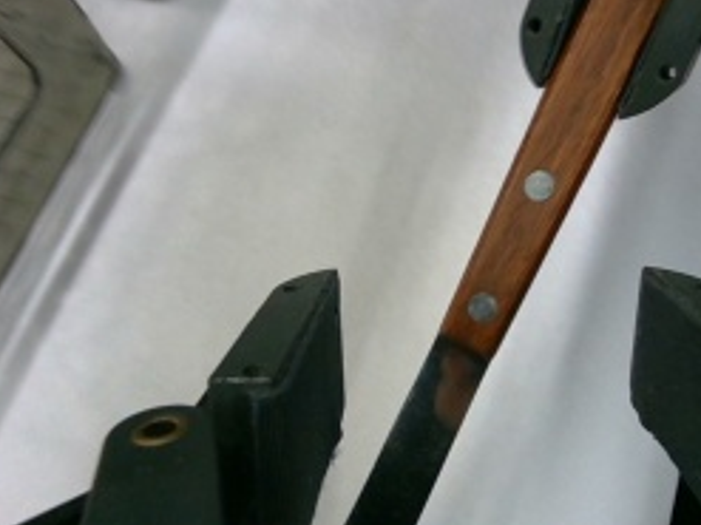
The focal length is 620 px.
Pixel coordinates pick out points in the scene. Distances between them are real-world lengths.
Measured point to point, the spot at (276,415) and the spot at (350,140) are 0.181 meters apart.
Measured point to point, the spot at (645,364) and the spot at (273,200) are 0.167 meters apart.
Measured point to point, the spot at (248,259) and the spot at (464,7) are 0.139 meters apart.
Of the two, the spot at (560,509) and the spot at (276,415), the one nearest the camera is the spot at (276,415).
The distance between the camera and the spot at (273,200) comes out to 0.236 meters.
